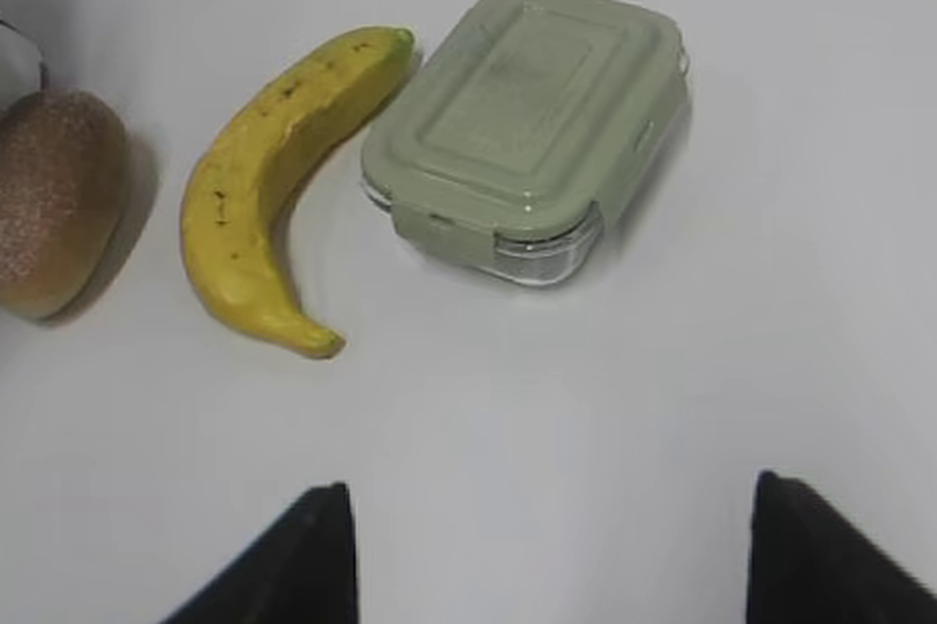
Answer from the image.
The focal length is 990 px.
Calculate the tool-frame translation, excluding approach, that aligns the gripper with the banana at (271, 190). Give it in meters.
0.116 m left, 0.047 m down.
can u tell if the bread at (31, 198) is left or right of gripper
Left.
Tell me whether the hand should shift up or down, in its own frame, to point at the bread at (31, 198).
Down.
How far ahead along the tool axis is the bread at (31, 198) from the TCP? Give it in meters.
0.289 m.
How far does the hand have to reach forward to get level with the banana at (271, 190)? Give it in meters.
0.332 m.
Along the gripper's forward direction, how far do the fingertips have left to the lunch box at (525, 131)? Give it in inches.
11.6 in.
